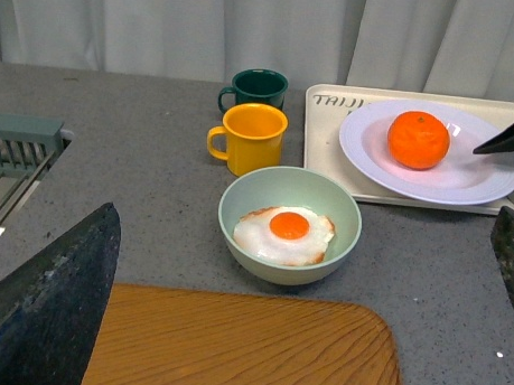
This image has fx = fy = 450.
Would the NumPy slice img[:, img.shape[1] // 2:] include the plate at (467,177)?
Yes.
Which image half, right or left, should the arm drop a lid in so it is on the other side from the orange at (417,138)?
Left.
If the hand sits mid-frame, which side of it, right or left, has less room to spare because of the plate at (467,177)?
Right.
